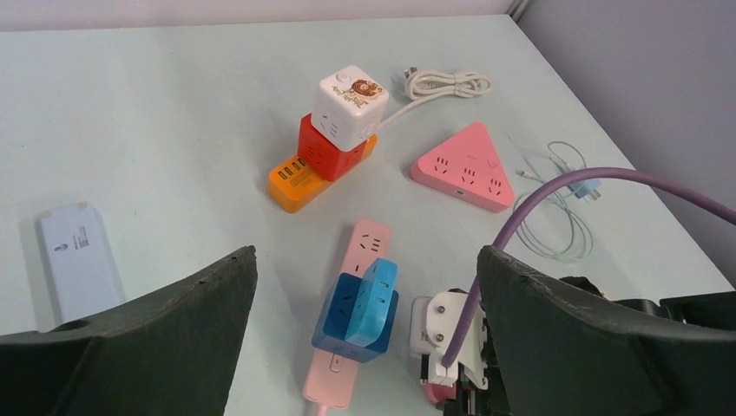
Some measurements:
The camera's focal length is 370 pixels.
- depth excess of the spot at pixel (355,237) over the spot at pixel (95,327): 36 centimeters
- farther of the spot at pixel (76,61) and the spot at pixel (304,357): The spot at pixel (76,61)
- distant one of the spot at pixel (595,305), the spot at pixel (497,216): The spot at pixel (497,216)
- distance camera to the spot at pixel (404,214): 50 centimeters
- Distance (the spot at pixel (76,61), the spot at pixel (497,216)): 59 centimeters
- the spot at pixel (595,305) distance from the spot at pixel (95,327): 11 centimeters
